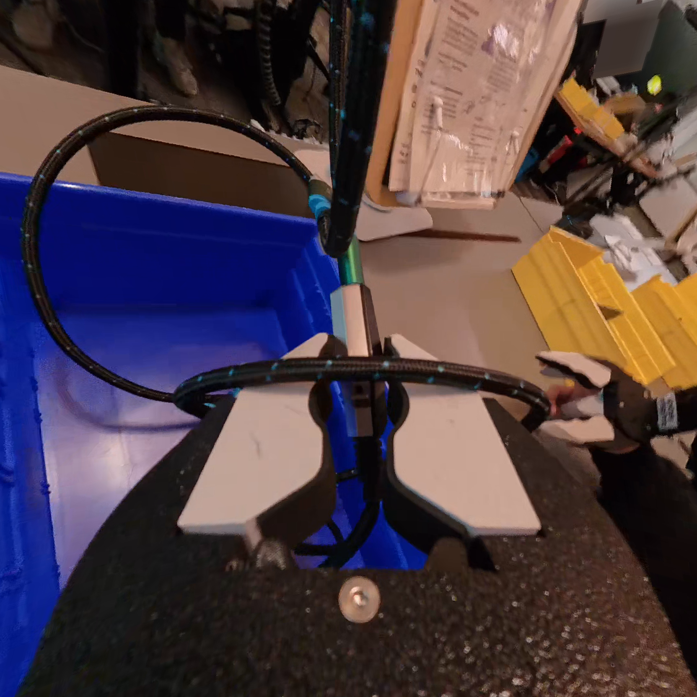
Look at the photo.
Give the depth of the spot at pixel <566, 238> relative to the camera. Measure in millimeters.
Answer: 639mm
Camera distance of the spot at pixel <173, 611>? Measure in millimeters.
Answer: 47mm
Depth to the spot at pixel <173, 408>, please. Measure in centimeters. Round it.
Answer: 26cm
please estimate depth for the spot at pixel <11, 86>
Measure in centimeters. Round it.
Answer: 34cm
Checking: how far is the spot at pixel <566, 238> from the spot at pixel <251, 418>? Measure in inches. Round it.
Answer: 29in
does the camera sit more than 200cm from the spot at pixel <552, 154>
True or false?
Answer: true
